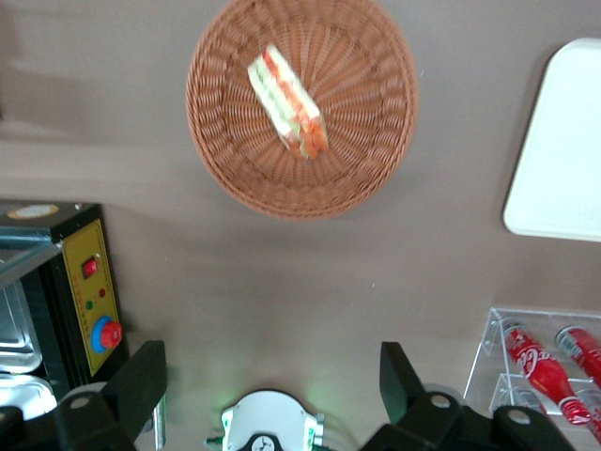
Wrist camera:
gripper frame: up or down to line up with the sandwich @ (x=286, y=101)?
up
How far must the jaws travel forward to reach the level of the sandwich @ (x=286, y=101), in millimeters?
279 millimeters
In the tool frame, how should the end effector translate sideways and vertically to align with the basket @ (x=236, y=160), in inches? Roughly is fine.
3 inches to the left, 4 inches up
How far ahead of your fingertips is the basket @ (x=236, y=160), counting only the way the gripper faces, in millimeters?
380 millimeters
